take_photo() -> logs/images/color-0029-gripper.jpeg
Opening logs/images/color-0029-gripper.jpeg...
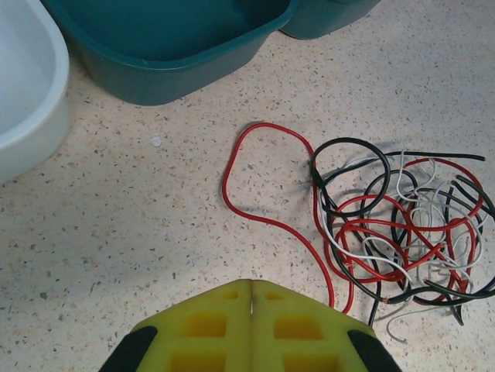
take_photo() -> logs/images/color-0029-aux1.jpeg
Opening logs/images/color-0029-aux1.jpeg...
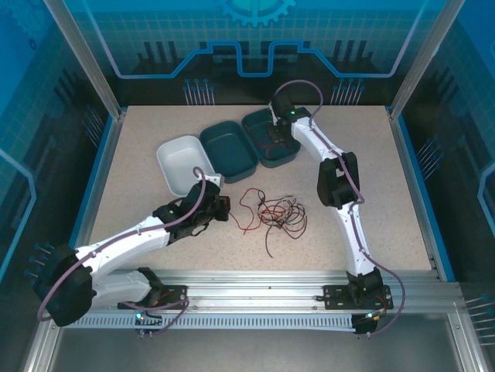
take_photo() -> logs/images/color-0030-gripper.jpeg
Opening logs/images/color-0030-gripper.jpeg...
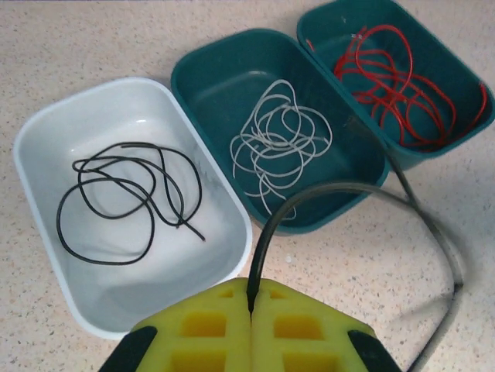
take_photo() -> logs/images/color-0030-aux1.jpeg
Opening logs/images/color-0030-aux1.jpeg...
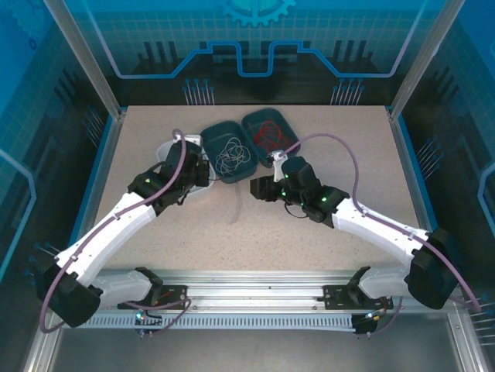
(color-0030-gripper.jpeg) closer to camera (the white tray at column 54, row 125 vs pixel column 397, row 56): The white tray at column 54, row 125
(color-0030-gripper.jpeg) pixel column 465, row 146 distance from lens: 39.9 cm
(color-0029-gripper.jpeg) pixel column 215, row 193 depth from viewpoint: 22.0 cm
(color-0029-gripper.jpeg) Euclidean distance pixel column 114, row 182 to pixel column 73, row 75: 8.3 cm
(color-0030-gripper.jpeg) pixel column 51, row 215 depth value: 27.7 cm
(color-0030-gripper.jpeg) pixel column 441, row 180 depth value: 37.7 cm
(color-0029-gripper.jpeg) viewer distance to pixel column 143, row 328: 6.3 cm
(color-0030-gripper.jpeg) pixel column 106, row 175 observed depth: 33.9 cm
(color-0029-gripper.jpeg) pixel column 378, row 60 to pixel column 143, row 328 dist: 34.6 cm
